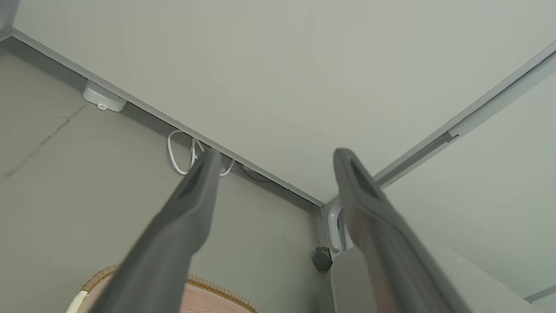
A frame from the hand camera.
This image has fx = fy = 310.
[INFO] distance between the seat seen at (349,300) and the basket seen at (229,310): 11 in
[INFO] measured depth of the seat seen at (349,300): 26 in
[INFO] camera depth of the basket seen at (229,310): 20 in
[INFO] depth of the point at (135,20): 24 in
